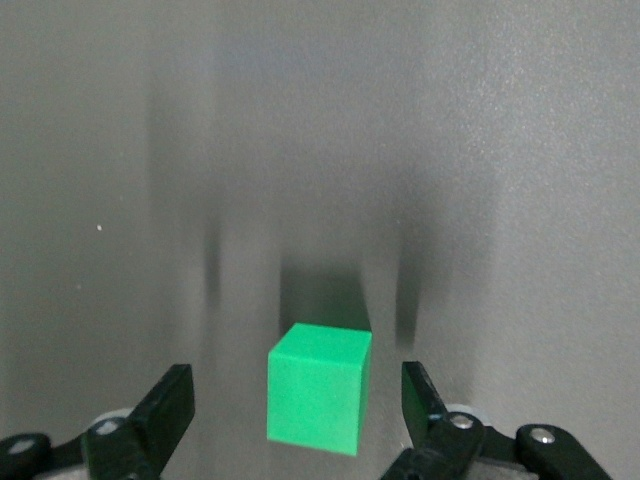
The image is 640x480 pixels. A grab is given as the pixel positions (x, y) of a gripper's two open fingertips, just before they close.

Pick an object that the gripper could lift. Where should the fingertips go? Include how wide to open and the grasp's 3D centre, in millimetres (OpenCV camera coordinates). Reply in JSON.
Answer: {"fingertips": [[264, 362], [394, 380]], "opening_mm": 56, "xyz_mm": [2, 54, 164]}

